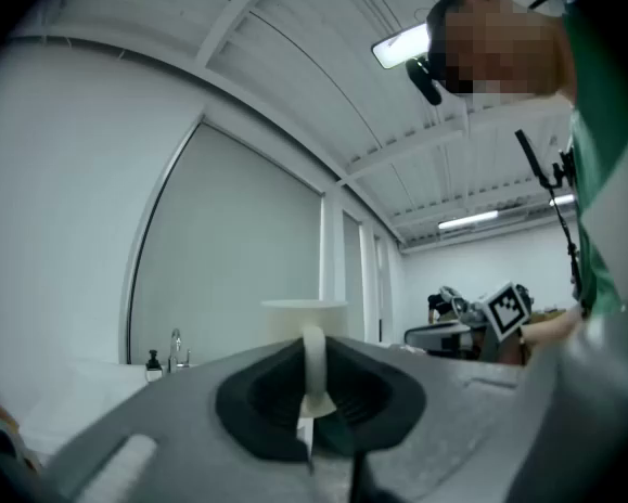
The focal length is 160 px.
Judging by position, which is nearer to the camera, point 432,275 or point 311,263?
point 311,263

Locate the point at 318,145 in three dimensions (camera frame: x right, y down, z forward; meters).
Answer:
(0.058, -1.174, 1.647)

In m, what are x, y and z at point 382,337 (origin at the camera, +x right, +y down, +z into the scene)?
(1.362, 1.683, 2.868)

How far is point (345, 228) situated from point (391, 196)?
3.600ft

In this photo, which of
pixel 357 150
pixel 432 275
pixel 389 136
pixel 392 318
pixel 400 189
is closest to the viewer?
pixel 389 136

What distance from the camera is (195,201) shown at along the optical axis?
991 millimetres

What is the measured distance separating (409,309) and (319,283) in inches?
135.15

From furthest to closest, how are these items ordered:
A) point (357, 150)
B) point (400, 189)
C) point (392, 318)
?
1. point (392, 318)
2. point (400, 189)
3. point (357, 150)

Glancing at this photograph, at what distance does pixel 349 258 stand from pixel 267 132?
196.6 cm

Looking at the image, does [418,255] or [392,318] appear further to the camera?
[418,255]

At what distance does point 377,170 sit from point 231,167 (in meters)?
1.963

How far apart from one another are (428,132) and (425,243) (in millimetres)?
3377

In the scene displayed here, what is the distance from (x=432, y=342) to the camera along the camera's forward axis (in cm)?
18.8

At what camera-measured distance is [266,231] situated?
1.413 metres

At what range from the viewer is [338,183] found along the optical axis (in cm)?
220.7

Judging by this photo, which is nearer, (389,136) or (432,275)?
(389,136)

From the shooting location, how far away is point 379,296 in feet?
10.222

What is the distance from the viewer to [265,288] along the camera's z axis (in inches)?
50.16

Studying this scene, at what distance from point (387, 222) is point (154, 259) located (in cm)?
357.1

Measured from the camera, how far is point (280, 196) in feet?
5.375

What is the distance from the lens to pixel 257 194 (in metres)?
1.427

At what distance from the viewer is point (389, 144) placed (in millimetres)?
1749

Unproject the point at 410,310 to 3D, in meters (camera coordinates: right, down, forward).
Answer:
(2.563, 1.536, 3.848)
